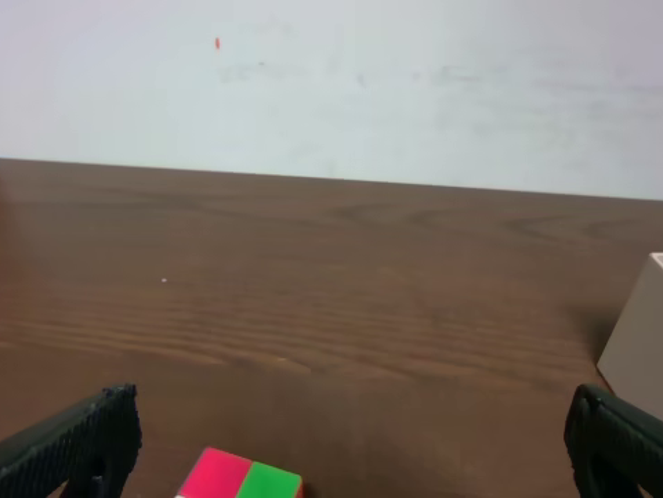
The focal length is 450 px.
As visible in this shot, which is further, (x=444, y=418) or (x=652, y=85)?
(x=652, y=85)

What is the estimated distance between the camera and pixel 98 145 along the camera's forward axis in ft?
2.051

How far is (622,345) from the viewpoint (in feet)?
0.979

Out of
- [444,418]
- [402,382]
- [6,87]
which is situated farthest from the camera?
[6,87]

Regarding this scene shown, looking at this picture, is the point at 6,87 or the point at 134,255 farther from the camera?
the point at 6,87

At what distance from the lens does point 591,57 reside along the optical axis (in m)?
0.498

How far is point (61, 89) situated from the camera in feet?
1.929

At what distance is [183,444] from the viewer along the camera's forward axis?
27.0cm

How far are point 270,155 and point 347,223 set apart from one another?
16.8cm

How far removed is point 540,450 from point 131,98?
59.0 cm

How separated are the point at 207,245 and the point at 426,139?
0.301 m

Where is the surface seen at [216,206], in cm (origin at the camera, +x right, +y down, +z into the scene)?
(-13.6, -5.0, 53.6)

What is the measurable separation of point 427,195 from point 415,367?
0.990ft

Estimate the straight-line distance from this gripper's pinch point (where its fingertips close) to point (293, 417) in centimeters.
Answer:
20.8

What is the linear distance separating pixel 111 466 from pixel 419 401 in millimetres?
244

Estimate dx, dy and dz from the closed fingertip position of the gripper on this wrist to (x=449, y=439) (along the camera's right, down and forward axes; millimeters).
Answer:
(71, 85, 181)

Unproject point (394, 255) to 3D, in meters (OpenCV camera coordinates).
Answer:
(0.064, 0.006, 0.455)

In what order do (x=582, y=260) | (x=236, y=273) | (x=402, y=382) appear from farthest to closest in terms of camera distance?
(x=582, y=260), (x=236, y=273), (x=402, y=382)

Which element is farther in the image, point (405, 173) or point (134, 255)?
point (405, 173)

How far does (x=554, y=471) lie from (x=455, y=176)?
405 mm

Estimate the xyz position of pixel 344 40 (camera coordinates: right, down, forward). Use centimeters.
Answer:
(1.5, -24.1, 51.8)

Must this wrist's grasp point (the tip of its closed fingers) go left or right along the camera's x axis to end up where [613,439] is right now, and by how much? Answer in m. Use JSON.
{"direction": "right", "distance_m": 0.047}

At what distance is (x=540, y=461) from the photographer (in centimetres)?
26.3

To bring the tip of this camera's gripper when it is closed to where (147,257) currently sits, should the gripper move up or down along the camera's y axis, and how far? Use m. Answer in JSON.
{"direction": "up", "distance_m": 0.025}

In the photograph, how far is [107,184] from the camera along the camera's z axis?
0.582 metres

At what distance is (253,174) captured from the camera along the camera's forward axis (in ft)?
2.033

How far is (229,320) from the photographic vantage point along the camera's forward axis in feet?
1.198
